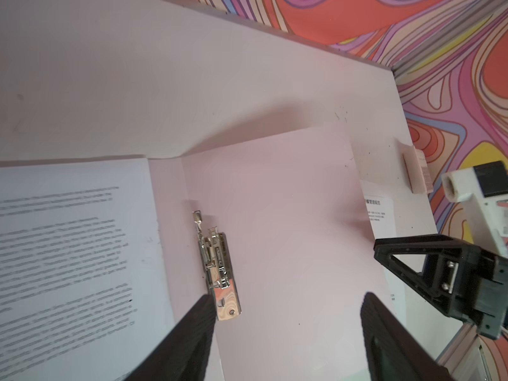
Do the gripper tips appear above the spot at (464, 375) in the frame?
Yes.
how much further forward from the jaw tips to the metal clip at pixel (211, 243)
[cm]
The gripper's remaining advance to be level with the metal clip at pixel (211, 243) is 15.4 cm.
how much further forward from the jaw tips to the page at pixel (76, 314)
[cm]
The gripper's remaining advance to be level with the page at pixel (76, 314) is 7.4 cm.
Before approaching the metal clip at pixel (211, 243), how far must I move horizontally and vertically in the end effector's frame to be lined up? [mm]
To center the metal clip at pixel (211, 243) on the tool axis, the gripper moves 91 mm to the left and 96 mm down.
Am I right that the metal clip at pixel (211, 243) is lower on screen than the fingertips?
No.
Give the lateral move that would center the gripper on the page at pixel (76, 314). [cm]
Compared with the fingertips, the page at pixel (76, 314) sits off to the side by 20.1 cm to the left.
